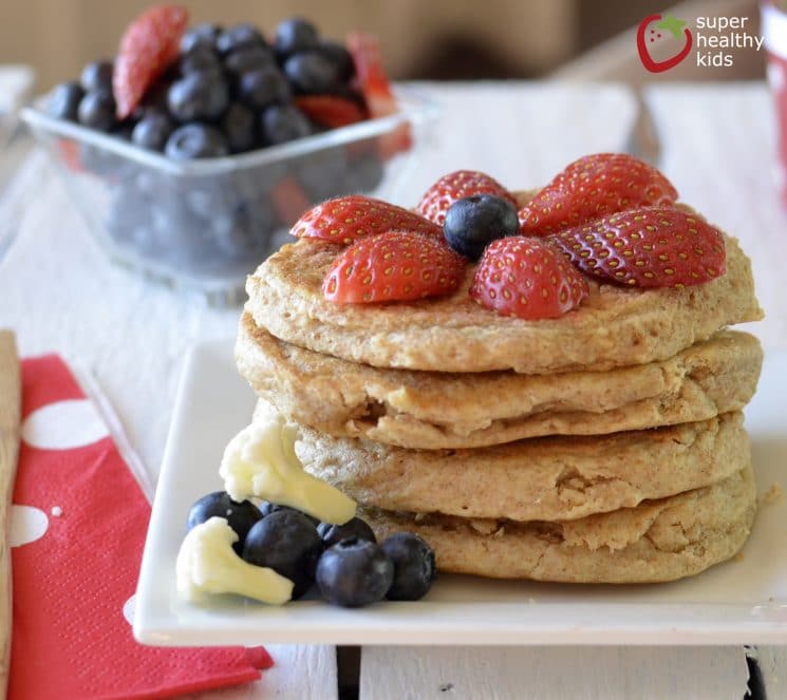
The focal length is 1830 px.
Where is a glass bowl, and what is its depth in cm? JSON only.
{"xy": [224, 192], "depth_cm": 53.4}
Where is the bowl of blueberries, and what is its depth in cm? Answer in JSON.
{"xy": [225, 142], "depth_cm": 53.4}
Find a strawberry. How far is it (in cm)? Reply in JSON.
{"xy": [647, 249], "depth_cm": 37.4}
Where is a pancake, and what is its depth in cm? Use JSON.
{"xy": [493, 394], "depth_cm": 35.7}
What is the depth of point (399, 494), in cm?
37.0
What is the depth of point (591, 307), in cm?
36.7
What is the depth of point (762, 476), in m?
0.41
